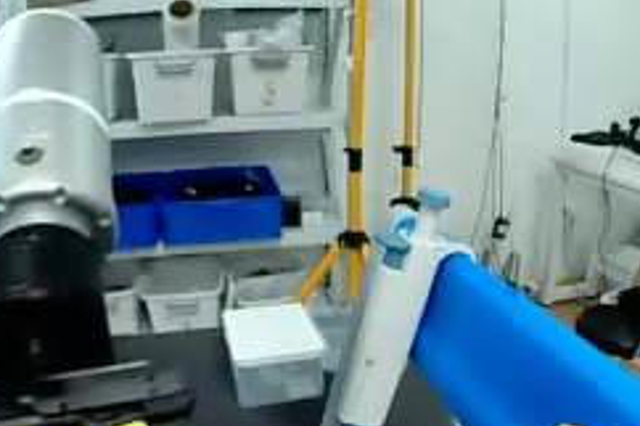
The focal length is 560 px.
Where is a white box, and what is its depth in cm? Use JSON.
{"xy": [276, 347], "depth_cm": 61.2}
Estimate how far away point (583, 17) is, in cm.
259.1
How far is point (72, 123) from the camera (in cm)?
29.8
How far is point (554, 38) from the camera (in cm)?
258.5
